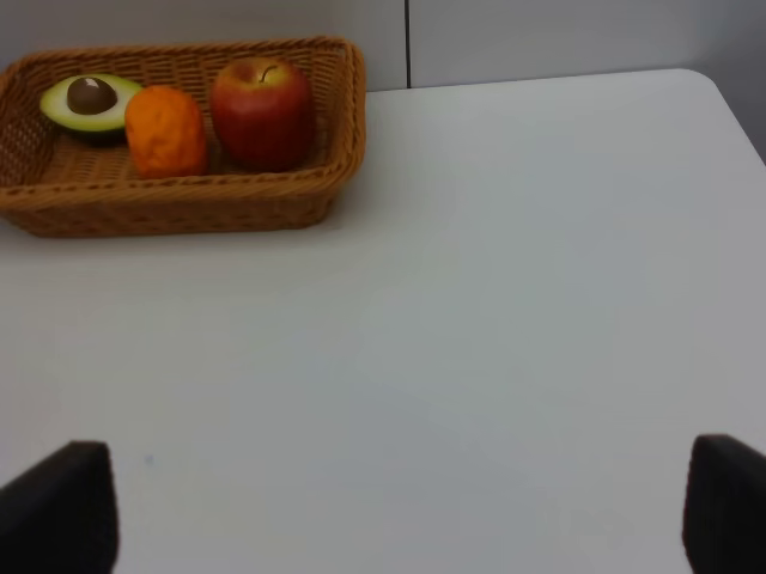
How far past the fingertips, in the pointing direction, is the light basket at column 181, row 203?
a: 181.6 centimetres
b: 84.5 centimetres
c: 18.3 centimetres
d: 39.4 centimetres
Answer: d
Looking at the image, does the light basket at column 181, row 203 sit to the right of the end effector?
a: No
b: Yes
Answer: a
